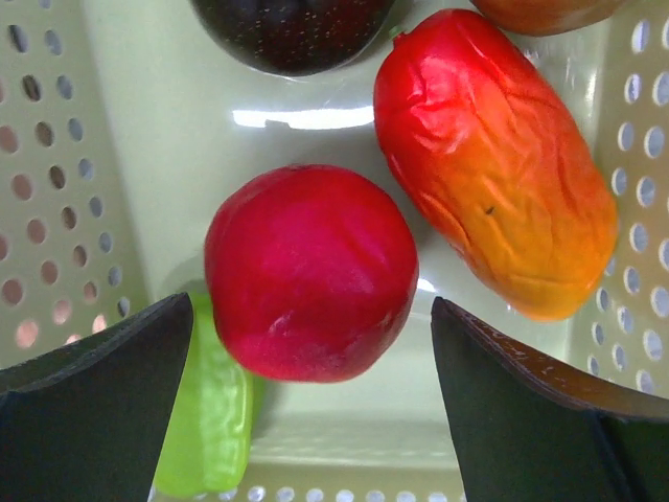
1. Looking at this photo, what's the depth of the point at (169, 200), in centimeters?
19 cm
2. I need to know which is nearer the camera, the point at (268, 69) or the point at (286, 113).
The point at (268, 69)
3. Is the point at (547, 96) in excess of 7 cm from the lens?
Yep
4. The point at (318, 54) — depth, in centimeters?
13 cm
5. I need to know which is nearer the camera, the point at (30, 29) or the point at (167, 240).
The point at (30, 29)
